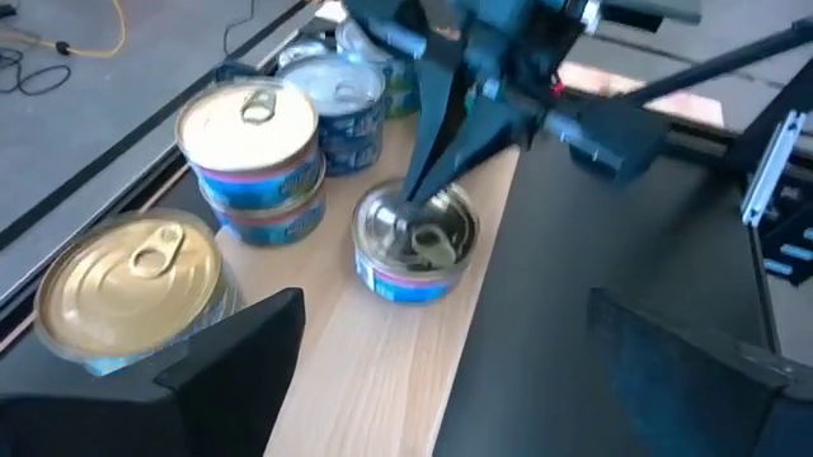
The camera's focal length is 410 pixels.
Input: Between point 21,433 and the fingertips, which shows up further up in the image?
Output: the fingertips
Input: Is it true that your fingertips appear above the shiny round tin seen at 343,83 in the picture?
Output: no
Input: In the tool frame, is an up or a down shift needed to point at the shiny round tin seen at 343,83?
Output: up
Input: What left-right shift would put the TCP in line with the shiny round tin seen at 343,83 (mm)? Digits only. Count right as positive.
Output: -62
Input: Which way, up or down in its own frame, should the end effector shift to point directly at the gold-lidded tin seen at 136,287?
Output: down
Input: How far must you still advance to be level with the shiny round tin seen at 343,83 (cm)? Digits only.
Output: 23.8
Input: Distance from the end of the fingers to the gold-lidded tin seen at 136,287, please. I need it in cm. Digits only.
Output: 17.7
